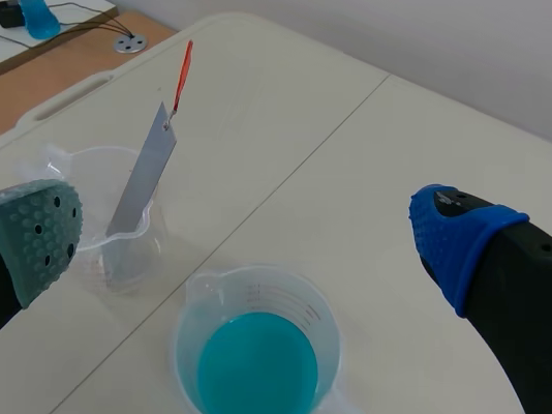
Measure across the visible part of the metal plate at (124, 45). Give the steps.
True span ≈ 7.3 cm
Opposite edges: (114, 45), (147, 43)
Apparent span = √((147 − 114)² + (45 − 43)²) = 33 px
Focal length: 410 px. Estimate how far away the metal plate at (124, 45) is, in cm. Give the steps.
Depth = focal length × true span / apparent span = 410 × 7.3 / 33 = 90.7 cm
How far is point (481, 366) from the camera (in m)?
0.302
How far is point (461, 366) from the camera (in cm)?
30.1
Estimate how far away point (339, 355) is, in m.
0.233
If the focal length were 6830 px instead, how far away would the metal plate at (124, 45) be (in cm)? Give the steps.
Depth = focal length × true span / apparent span = 6830 × 7.3 / 33 = 1510.9 cm
